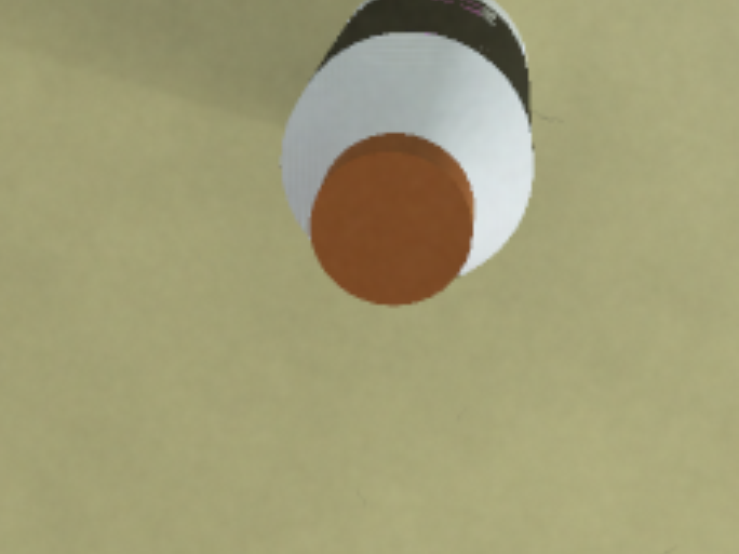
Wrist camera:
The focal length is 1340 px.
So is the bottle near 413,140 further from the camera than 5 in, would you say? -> Yes.
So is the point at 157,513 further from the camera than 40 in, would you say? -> No.
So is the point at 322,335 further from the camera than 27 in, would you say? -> No.
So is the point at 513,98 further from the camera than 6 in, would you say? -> Yes.
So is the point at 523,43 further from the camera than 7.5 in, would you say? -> Yes.
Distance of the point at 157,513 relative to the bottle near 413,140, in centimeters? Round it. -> 21 cm.
